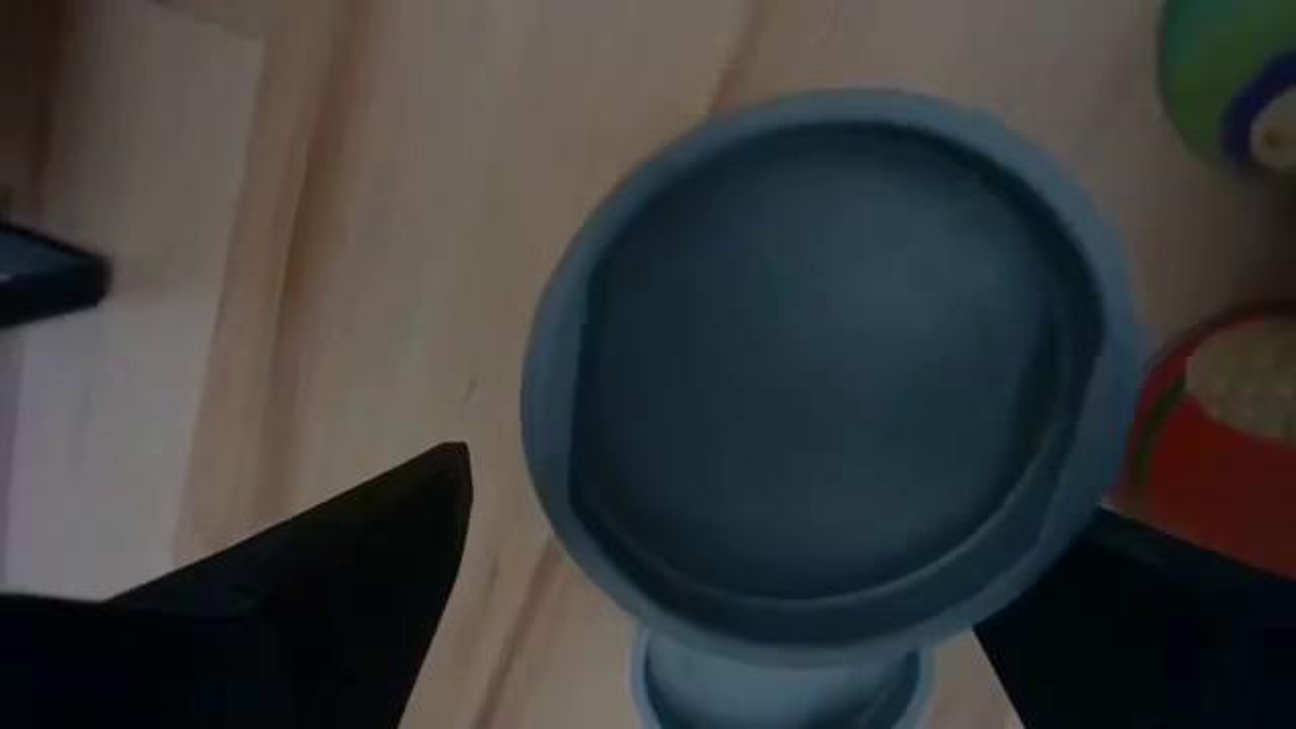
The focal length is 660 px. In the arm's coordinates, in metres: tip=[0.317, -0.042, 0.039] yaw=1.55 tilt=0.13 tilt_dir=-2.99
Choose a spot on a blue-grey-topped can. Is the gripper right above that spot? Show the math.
Blue-grey-topped can: at (831, 365)
Going straight down, the gripper lands at: (713, 485)
Offset right in the picture ≈ 0.011 m
Offset up in the picture ≈ 0.025 m
Picture right, in the arm's axes = (cos(yaw), sin(yaw)) = (cos(1.55), sin(1.55)) = (0.021, 1.000)
Picture up, in the arm's axes = (-sin(yaw), cos(yaw)) = (-1.000, 0.021)
Move = offset right × picture right + offset up × picture up = 0.011 × (0.021, 1.000) + 0.025 × (-1.000, 0.021) = (-0.025, 0.012) m
Goal = tip + move = (0.317, -0.042) + (-0.025, 0.012) = (0.292, -0.030) m
Distance to move = √((-0.025)² + 0.012²) = 0.028 m
Lined up (within 0.02 m)? 0.028 ≥ 0.02, so no
